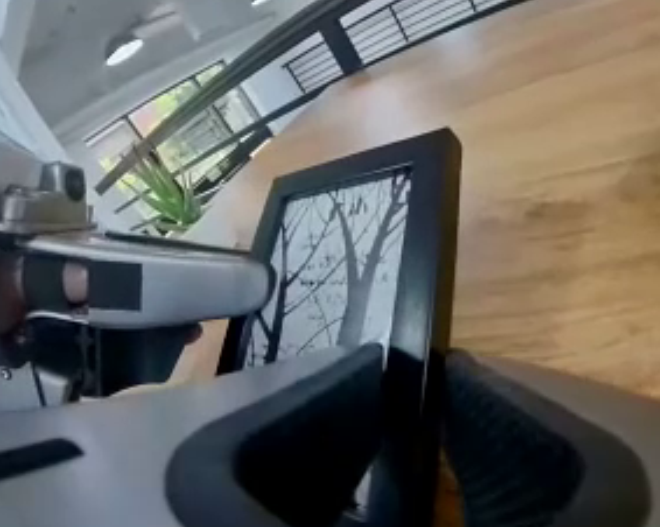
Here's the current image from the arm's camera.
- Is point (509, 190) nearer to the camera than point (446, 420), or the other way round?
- point (446, 420)
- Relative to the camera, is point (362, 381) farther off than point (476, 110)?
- no
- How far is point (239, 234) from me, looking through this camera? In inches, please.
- about 15.1 in
